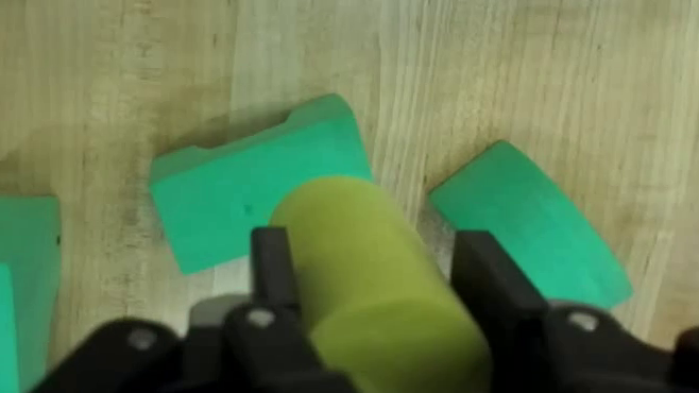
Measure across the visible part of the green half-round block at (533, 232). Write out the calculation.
Real size ~ 7.3 cm
Endpoints: (464, 167), (611, 306)
Size in pixels = sqrt((611 - 464)**2 + (306 - 167)**2) = 202 px
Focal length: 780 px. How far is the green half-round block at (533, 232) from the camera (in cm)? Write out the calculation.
Depth = focal length * real size / size in pixels = 780 * 7.3 / 202 = 28.2 cm
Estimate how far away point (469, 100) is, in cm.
30.1
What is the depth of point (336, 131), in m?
0.265
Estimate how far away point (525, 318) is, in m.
0.132
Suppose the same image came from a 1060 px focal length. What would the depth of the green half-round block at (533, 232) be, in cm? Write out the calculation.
Depth = focal length * real size / size in pixels = 1060 * 7.3 / 202 = 38.3 cm
